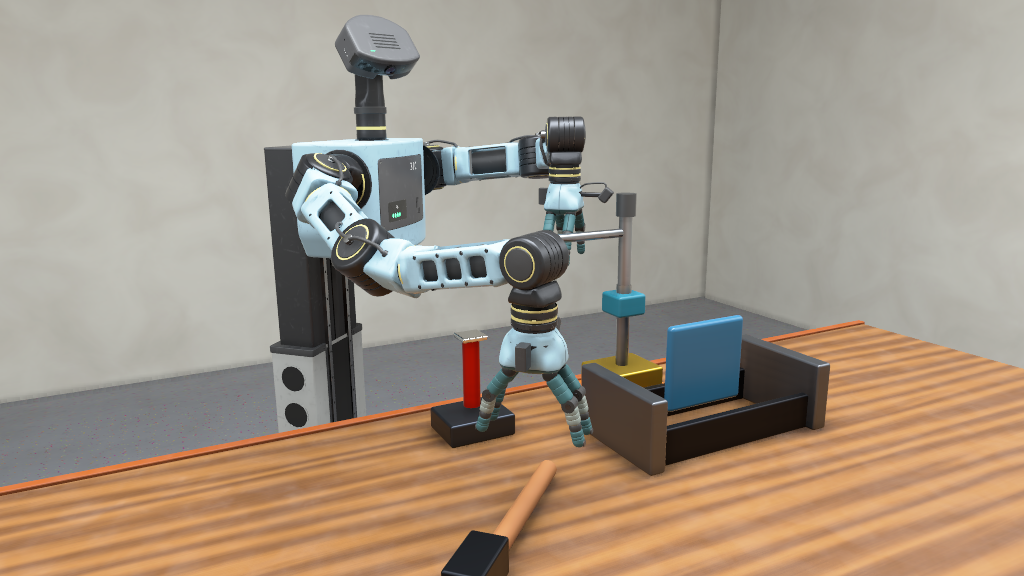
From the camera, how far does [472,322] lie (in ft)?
15.68

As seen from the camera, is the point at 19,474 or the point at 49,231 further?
the point at 49,231

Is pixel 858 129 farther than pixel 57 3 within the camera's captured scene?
Yes

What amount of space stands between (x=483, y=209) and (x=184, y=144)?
1775 millimetres

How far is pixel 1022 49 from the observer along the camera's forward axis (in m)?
3.44

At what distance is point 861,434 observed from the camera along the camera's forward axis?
1240 millimetres

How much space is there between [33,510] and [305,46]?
3.40 meters

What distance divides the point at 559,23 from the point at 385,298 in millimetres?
2072

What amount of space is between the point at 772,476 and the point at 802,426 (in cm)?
20.3

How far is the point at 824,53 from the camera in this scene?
4.42 metres

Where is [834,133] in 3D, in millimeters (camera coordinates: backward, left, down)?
(-4419, -1969, -943)

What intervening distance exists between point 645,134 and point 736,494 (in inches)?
170.57

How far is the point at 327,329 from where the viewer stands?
157.7 cm

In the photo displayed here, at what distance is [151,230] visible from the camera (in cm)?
380.0

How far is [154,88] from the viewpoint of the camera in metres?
3.67

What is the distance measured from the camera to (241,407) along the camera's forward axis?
3.57m

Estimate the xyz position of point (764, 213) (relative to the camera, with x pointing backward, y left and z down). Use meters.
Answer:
(-4.989, -1.741, -0.514)

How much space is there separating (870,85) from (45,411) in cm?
473.7

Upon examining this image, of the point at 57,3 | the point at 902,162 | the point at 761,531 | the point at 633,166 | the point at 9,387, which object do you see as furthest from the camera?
the point at 633,166

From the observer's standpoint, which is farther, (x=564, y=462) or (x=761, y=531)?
(x=564, y=462)

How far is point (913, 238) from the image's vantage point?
4040 mm

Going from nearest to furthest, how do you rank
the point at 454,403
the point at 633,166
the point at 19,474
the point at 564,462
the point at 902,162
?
the point at 564,462 < the point at 454,403 < the point at 19,474 < the point at 902,162 < the point at 633,166

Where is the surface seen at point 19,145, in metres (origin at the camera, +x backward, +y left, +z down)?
(-3.467, 2.360, -0.683)
